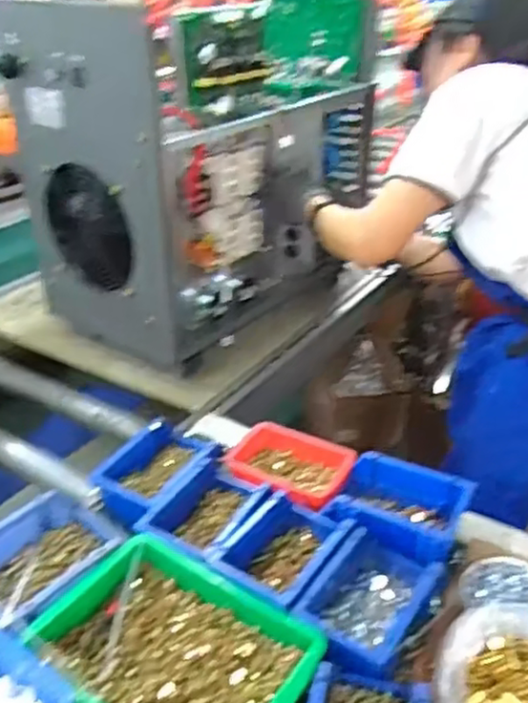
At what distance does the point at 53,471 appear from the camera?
1052mm

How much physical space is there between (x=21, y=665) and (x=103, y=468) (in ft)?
0.853

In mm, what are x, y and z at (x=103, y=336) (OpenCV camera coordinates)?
(-303, -27, 1272)

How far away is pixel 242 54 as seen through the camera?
1.071 meters

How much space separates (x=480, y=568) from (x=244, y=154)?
747 mm

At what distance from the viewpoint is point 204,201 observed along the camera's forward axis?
1.104m

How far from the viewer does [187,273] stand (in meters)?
1.171

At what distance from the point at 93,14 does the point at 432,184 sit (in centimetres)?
54.6

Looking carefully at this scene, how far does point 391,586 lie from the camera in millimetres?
721

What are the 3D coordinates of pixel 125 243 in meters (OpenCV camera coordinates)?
(-0.214, -0.167, 1.051)

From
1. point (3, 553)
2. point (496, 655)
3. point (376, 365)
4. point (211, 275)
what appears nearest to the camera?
point (496, 655)

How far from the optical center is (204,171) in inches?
42.56

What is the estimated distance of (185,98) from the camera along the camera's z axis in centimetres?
104.8

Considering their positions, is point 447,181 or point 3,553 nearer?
point 3,553

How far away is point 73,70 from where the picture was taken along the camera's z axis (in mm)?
942

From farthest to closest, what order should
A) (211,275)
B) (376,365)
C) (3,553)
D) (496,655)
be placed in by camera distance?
(376,365) > (211,275) > (3,553) > (496,655)

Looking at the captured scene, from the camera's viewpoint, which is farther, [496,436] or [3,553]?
[496,436]

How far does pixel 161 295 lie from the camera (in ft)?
3.508

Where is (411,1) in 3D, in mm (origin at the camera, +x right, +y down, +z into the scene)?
(473, -1116, 2217)

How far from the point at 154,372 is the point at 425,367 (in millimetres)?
948

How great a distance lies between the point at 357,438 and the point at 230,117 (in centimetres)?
118.7

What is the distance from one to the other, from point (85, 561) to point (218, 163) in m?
0.666

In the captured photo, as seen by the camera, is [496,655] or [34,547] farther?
[34,547]
